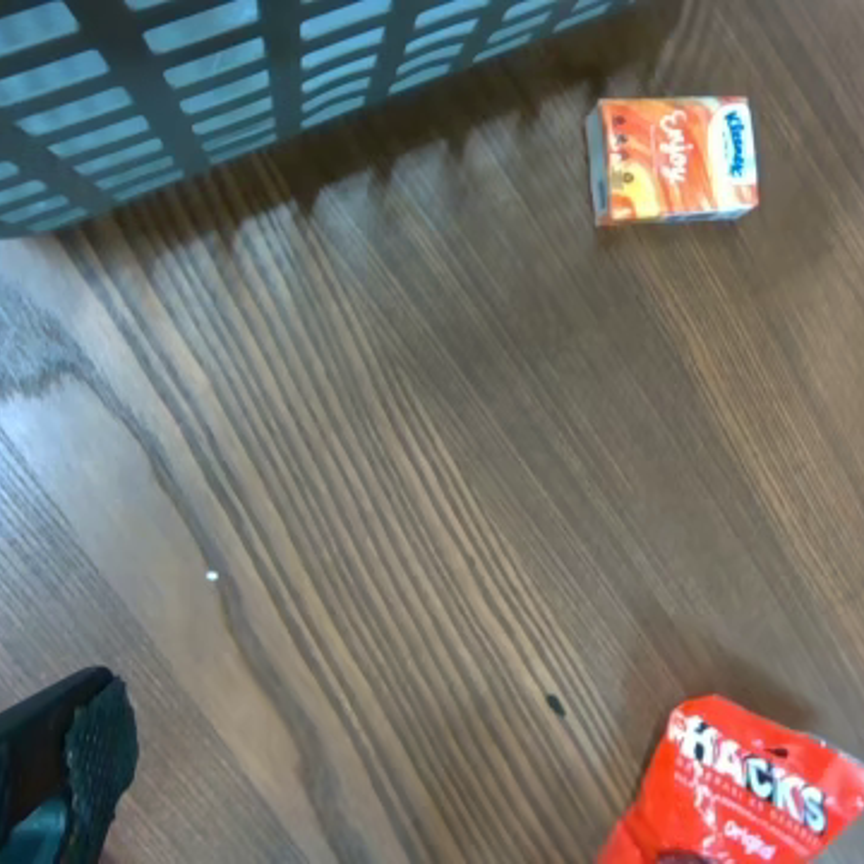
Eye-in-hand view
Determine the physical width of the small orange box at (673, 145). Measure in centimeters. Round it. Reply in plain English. The real width of the small orange box at (673, 145) is roughly 5 cm.
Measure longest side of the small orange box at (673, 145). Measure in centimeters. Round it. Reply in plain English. The length of the small orange box at (673, 145) is about 8 cm.
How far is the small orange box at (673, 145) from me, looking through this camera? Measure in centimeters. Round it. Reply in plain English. The small orange box at (673, 145) sits 35 cm from the camera.
